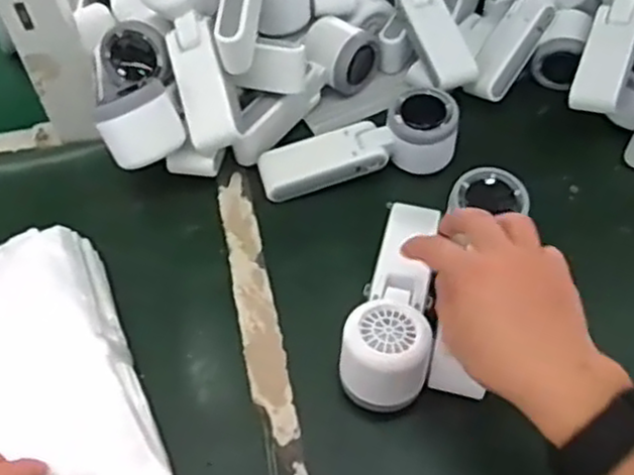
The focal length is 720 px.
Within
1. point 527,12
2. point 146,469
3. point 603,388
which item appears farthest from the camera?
point 527,12

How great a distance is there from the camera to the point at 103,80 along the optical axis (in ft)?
2.018

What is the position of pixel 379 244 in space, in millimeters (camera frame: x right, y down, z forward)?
(48, 5, 548)

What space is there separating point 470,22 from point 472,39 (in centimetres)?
1.8

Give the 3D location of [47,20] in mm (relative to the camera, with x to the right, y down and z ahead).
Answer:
(-196, -159, 533)

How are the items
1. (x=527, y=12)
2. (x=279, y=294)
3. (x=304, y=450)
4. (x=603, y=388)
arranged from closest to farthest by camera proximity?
(x=603, y=388) < (x=304, y=450) < (x=279, y=294) < (x=527, y=12)

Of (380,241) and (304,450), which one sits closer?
(304,450)

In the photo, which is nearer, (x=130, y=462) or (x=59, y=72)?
(x=130, y=462)

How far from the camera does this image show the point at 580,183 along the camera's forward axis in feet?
1.976

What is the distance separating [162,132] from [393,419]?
27.4cm

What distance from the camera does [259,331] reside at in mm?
529

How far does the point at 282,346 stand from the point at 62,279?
0.519ft

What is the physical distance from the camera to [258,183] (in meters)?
0.602

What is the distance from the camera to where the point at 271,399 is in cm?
49.9

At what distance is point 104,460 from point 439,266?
22.9 cm

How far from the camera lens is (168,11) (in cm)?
56.5

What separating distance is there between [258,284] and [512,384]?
0.227 meters

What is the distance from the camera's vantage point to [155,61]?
23.11 inches

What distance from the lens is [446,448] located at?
19.26 inches

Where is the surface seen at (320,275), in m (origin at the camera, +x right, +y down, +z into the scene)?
(0.003, 0.029, 0.549)

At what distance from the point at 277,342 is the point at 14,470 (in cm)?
18.6

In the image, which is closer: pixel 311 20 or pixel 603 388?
pixel 603 388

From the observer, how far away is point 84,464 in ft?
1.435
